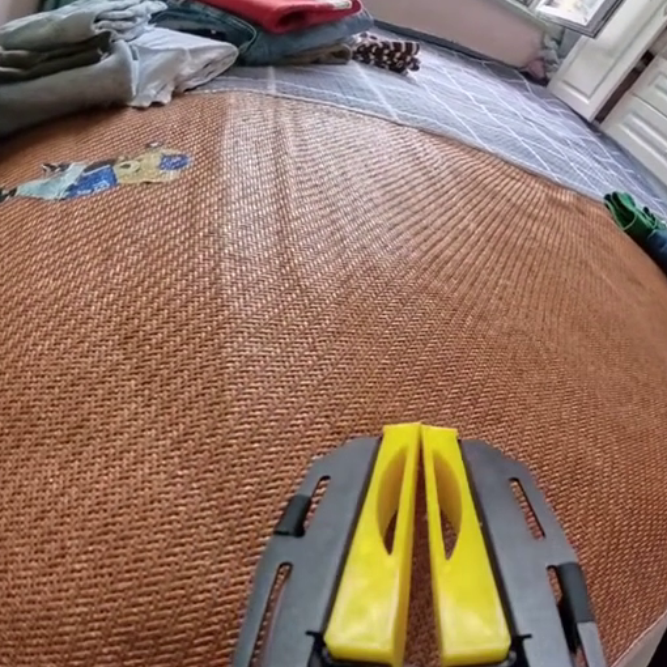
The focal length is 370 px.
> How far does the camera sit from the point at <410, 285>?
40.6 centimetres
> how much farther is the point at <166, 186> compared to the point at <258, 506>
20.7 centimetres
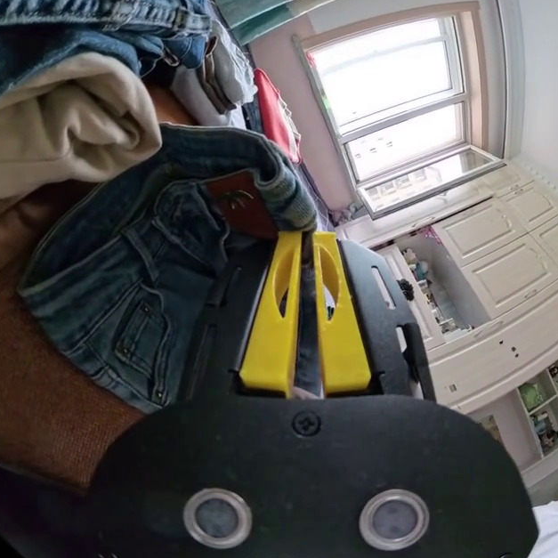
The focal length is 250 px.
> How far does the camera sit from the point at <459, 146>?
353.7 centimetres
> how much farther is the point at <432, 190> compared to the point at <96, 206>
308.9 centimetres
